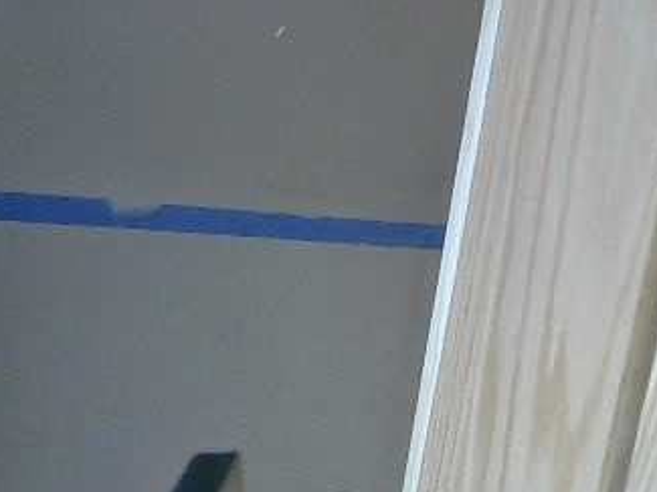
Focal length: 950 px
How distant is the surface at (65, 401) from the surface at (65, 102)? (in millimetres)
roughly 106mm

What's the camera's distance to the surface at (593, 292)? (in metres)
The camera is 0.252m from the surface at (593, 292).

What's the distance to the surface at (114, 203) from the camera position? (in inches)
Estimated at 13.4in.

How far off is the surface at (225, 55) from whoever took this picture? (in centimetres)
Roughly 33.8cm.

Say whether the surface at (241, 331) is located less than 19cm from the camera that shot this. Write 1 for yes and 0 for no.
0

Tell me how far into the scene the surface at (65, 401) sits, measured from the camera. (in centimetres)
The camera is 35.3cm from the surface at (65, 401).

